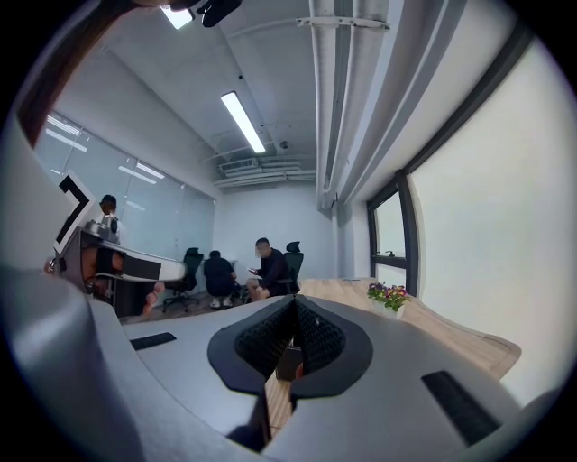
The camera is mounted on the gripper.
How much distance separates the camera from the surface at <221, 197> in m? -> 3.49 metres
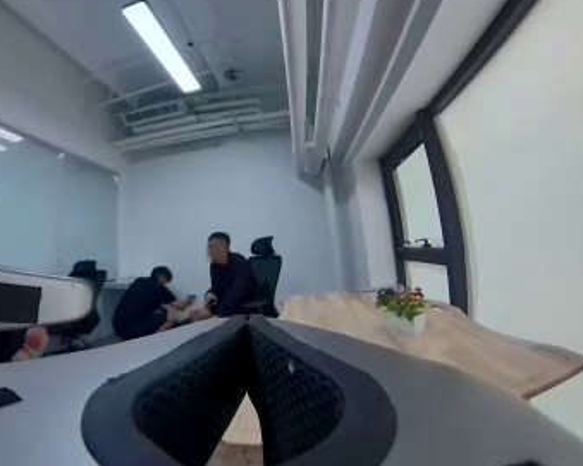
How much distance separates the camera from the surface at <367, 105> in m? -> 1.68 metres
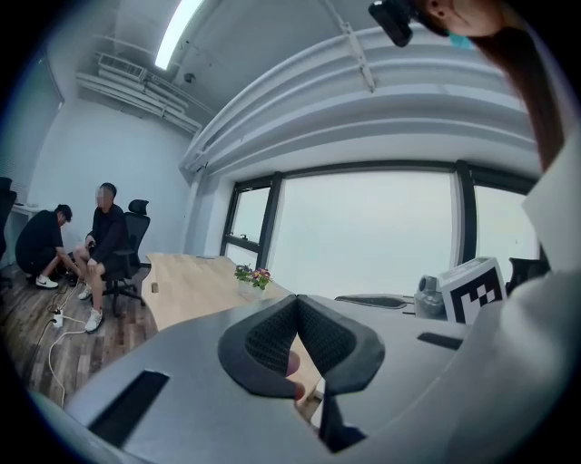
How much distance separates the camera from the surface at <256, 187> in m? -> 1.69 metres
